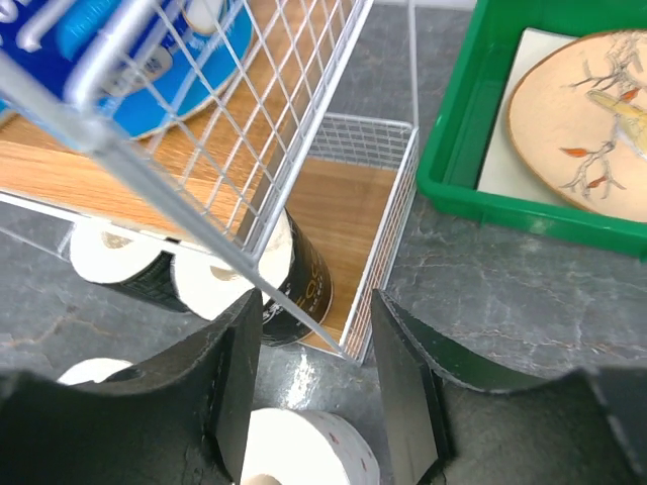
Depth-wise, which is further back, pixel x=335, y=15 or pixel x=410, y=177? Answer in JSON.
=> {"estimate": "pixel x=410, y=177"}
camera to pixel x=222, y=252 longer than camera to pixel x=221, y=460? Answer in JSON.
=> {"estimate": true}
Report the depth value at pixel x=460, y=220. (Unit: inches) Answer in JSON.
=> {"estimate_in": 14.8}
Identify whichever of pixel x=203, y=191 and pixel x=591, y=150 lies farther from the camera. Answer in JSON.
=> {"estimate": "pixel x=591, y=150"}
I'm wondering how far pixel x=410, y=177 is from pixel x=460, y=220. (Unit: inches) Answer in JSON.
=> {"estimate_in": 2.5}
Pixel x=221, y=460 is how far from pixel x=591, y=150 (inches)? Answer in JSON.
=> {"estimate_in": 15.4}
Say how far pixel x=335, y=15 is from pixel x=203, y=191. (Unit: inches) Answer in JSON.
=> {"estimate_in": 3.6}
